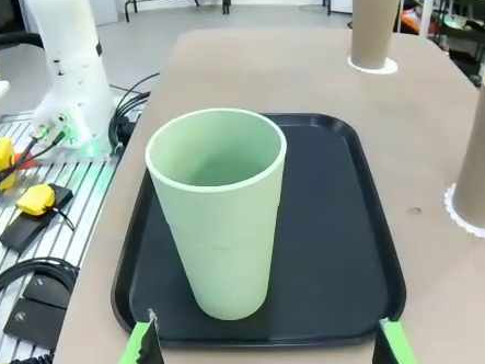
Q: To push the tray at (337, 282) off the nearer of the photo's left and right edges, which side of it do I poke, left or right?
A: Left
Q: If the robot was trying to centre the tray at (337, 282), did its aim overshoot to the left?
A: Yes
